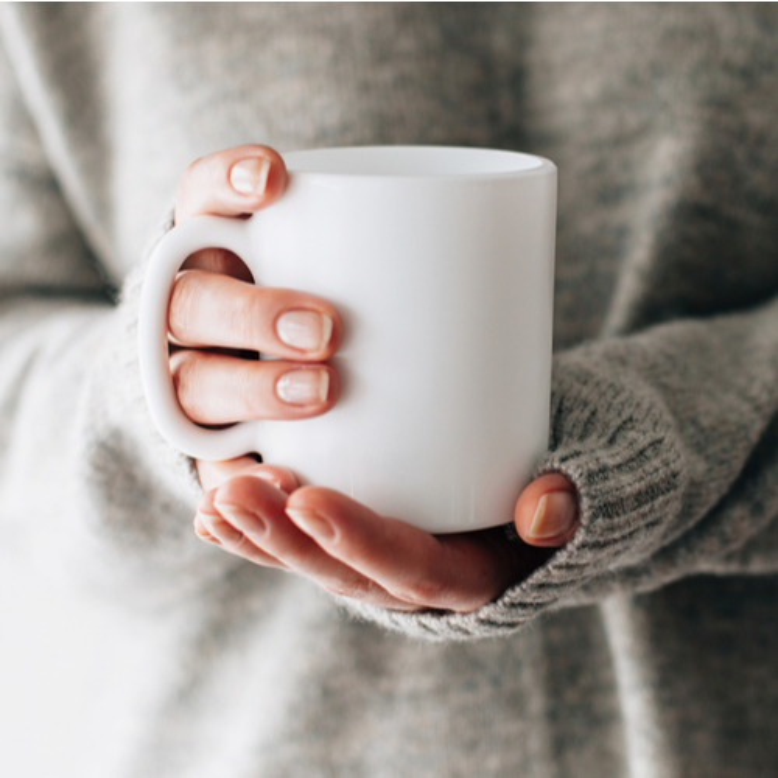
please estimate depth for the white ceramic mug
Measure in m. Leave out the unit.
0.279

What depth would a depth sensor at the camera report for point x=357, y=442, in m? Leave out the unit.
0.289

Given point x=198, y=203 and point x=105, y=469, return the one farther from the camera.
point x=105, y=469

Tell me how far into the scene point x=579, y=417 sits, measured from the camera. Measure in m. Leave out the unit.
0.347

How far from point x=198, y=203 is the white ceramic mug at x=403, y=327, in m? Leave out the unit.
0.069

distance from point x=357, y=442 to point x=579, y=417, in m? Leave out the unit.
0.091

